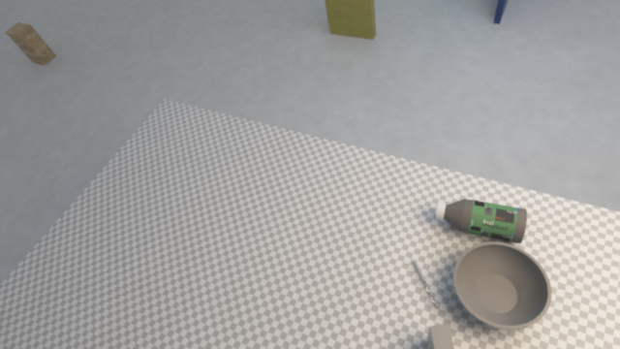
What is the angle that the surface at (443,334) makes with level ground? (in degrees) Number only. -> 0
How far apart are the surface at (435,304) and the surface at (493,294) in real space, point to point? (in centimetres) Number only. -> 9.5
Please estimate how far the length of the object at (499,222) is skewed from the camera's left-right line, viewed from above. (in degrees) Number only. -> 19
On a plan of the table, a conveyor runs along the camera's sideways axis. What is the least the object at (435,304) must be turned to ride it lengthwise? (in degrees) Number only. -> 74
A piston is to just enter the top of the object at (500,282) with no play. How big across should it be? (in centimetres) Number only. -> 12.8
